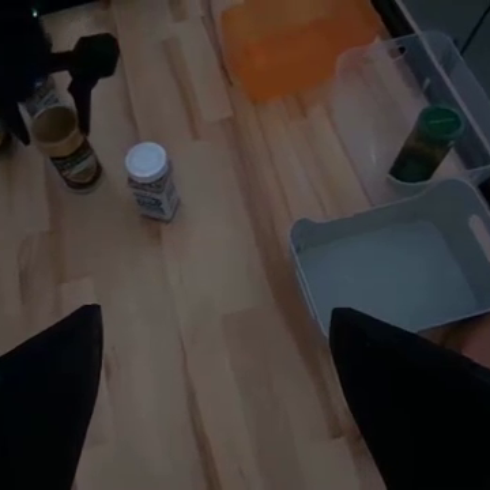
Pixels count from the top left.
Which one is farther, camera-wise: the orange bin or the green-lidded jar at (440, 127)?

The orange bin.

Roughly how long would you say the green-lidded jar at (440, 127) is?

9.3 cm.

For the green-lidded jar at (440, 127), is its width over 7.5 cm?

No.

Measure how far the green-lidded jar at (440, 127) and the orange bin at (289, 36) are from each other.

30.4 cm.

